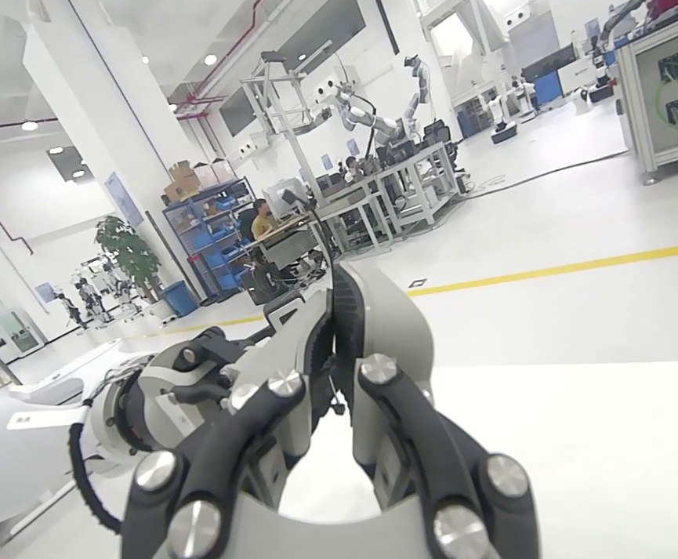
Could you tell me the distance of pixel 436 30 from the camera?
18.842ft

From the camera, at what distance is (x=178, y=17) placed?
559.4 centimetres

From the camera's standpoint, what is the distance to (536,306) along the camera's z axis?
1.773 metres

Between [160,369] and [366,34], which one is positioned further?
[366,34]

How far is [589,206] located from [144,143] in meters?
5.121

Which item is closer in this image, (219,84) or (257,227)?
(257,227)

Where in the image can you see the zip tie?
(328,243)

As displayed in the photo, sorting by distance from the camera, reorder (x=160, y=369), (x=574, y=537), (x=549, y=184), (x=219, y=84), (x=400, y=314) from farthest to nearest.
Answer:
(x=219, y=84), (x=549, y=184), (x=574, y=537), (x=160, y=369), (x=400, y=314)

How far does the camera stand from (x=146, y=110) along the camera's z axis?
474.3 cm

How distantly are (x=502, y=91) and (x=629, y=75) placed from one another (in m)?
4.011

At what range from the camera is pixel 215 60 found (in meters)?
6.489

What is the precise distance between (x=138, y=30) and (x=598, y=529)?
291.68 inches

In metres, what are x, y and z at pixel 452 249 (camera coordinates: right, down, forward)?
(0.972, -0.250, 3.017)

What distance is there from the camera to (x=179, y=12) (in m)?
5.548

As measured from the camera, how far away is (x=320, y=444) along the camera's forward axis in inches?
18.79

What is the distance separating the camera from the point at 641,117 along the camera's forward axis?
7.794 ft

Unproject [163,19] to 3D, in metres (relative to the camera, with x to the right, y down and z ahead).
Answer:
(-2.772, -4.093, 5.508)

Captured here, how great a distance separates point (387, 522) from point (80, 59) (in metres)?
5.896
